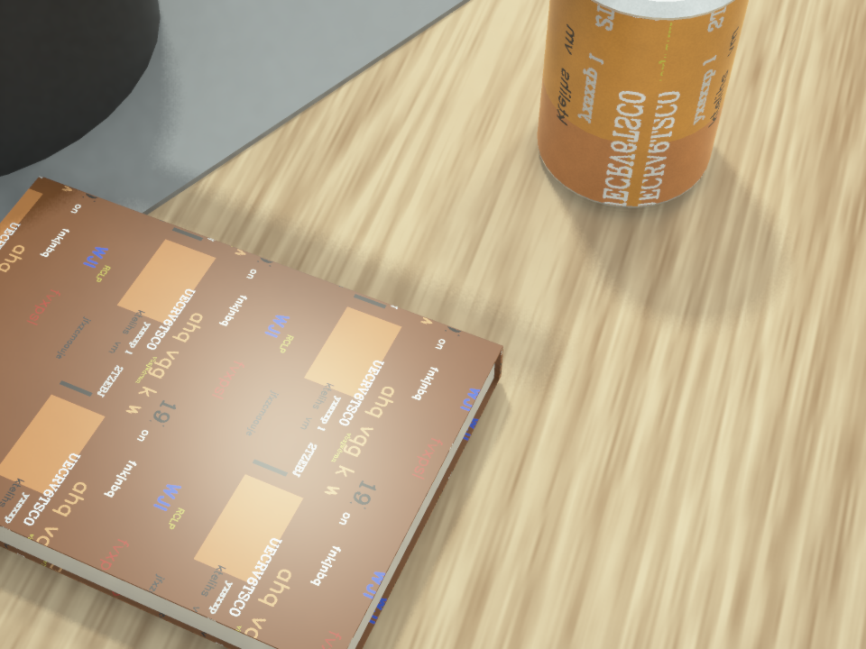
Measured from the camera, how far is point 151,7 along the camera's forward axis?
60.6 centimetres

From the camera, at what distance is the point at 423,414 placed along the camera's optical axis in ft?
1.58

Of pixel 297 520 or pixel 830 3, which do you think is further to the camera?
pixel 830 3

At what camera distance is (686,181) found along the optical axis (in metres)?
0.56

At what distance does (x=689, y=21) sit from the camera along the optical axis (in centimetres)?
48.3

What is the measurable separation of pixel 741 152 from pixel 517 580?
225mm

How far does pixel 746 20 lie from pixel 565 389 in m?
0.23

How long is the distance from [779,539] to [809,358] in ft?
0.26

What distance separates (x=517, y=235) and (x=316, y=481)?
0.493ft

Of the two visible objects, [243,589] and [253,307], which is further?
[253,307]

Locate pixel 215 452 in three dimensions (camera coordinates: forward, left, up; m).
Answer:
(0.472, 0.075, -0.044)

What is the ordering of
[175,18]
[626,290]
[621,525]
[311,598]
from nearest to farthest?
[311,598], [621,525], [626,290], [175,18]

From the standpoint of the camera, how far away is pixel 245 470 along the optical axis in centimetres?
46.8

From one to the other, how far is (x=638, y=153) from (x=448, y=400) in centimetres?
13.1

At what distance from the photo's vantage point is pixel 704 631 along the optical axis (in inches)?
18.08

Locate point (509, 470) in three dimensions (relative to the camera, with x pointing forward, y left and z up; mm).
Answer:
(495, -28, -53)

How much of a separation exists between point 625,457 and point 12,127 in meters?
0.28

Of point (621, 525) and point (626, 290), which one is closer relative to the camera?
point (621, 525)

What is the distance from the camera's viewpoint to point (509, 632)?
1.506 ft

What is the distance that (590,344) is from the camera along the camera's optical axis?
1.733ft

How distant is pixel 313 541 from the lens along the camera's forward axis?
1.483 ft

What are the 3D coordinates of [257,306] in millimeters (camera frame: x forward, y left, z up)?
(509, 65, 7)

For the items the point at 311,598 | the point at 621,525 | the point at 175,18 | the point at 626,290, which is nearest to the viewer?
the point at 311,598
